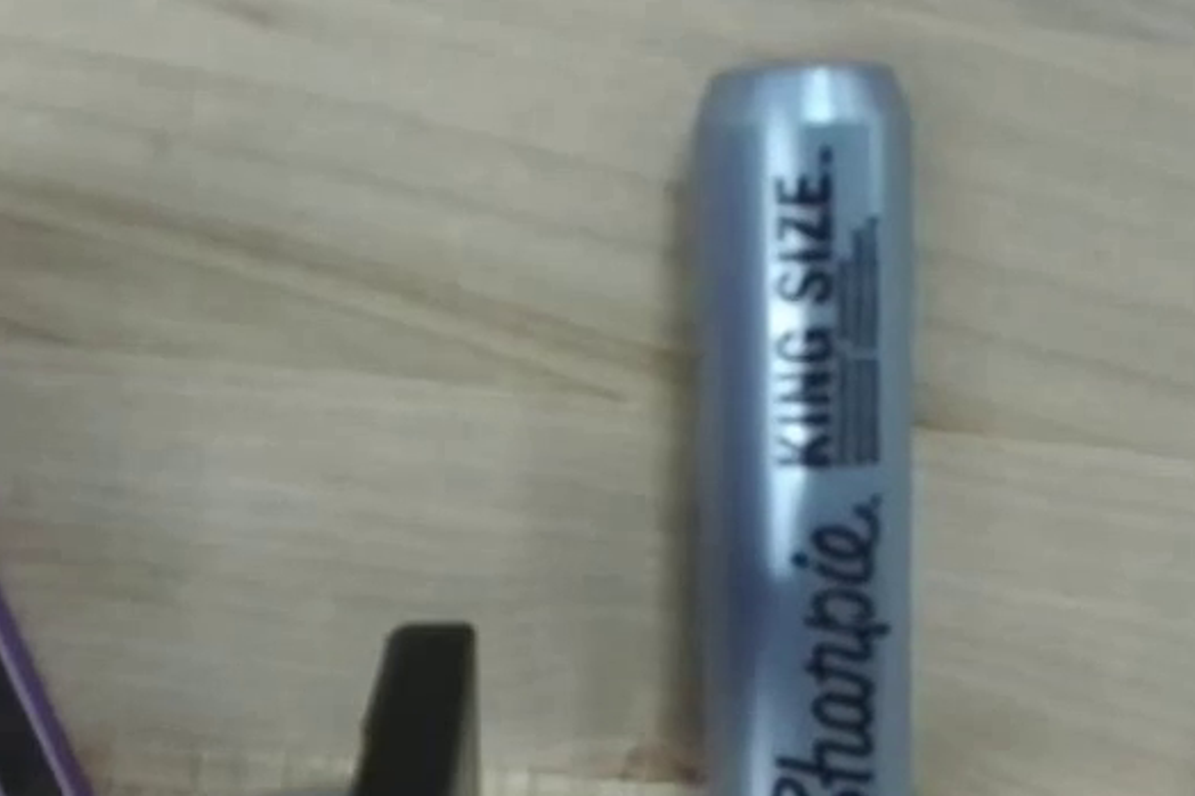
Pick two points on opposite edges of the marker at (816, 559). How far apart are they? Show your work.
Real size: about 2.2 cm
Edges: (694, 559), (911, 559)
Size in pixels = 911 - 694 = 217 px
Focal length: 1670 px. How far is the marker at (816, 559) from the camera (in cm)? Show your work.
Distance = focal length * real size / size in pixels = 1670 * 2.2 / 217 = 16.9 cm
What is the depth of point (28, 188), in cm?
16.8
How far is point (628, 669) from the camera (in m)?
0.183
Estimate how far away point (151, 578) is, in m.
0.177
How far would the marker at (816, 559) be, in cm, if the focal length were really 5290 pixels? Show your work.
Distance = focal length * real size / size in pixels = 5290 * 2.2 / 217 = 53.6 cm
